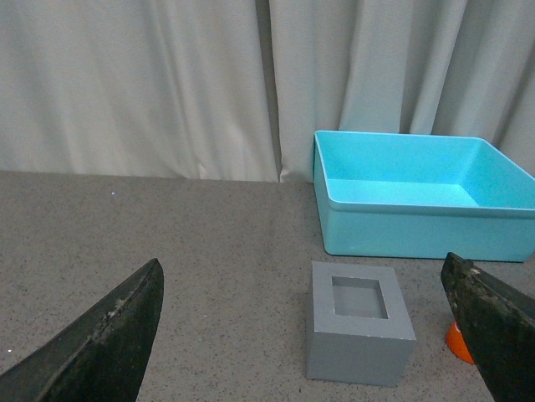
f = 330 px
Is the square-recess cube at (359, 333) higher or lower than the gripper's aim point in the wrist camera, and by what distance?
A. down by 178 mm B. up by 178 mm
A.
if the hand moves 90 mm straight ahead, does it still fall short of the square-recess cube at (359, 333)
A. No B. Yes
B.
The square-recess cube at (359, 333) sideways from the fingers: how far?
A. left by 72 mm B. right by 72 mm
B.
